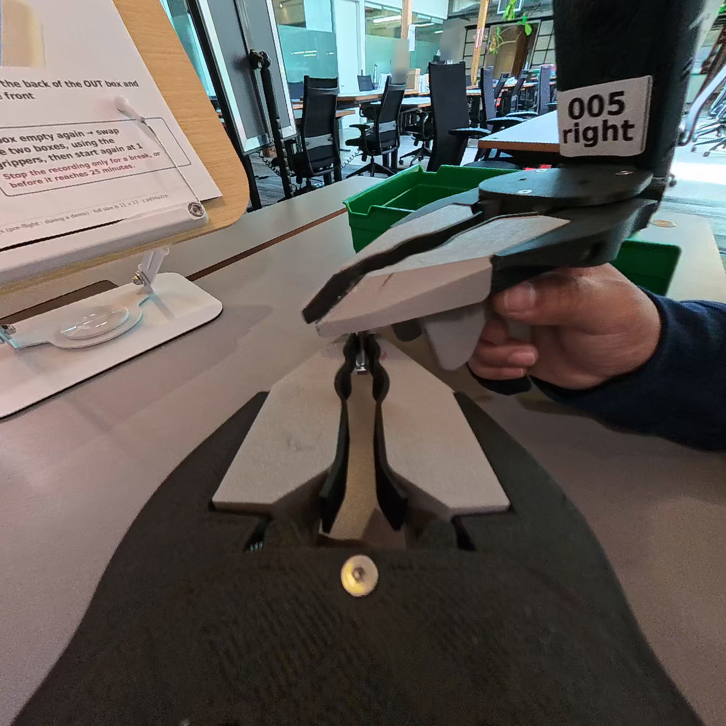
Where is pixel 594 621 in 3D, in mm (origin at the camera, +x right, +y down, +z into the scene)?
(37, 41, 48)

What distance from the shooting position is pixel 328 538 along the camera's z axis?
175mm

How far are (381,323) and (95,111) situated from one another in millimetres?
296

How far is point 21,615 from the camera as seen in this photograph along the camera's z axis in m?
0.15

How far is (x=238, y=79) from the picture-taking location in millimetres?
664

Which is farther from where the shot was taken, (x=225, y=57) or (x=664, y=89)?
(x=225, y=57)

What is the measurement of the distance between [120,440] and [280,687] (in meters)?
0.26

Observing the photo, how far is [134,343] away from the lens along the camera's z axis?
0.31 metres

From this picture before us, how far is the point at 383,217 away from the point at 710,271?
16.95 inches

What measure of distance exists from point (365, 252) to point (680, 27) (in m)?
0.13

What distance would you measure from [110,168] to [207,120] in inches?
4.06

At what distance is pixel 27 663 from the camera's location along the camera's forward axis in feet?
0.46

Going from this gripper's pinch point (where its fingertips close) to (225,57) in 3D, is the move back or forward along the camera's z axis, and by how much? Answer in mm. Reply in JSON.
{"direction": "forward", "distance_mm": 473}

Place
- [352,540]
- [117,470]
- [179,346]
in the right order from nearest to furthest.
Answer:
[352,540] < [117,470] < [179,346]

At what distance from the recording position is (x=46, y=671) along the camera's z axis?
138 mm

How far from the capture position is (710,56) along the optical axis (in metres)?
3.93

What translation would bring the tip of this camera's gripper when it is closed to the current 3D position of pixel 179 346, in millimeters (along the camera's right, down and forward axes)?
(-187, -2, 159)

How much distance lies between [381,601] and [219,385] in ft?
0.84

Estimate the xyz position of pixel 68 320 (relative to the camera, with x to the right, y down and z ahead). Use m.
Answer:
(-0.328, -0.048, 0.339)

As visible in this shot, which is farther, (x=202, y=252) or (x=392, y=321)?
(x=202, y=252)

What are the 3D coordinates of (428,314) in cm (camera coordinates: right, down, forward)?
(2.4, -1.8, 11.1)

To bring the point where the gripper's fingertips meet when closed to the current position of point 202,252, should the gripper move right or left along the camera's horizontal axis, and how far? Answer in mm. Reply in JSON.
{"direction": "left", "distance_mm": 260}

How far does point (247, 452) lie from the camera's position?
0.07 metres

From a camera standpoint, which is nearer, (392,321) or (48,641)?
(392,321)

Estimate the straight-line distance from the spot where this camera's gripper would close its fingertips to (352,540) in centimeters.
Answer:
11.8

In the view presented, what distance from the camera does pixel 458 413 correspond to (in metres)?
0.09

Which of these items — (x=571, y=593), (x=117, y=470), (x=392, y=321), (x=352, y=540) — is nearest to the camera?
(x=571, y=593)
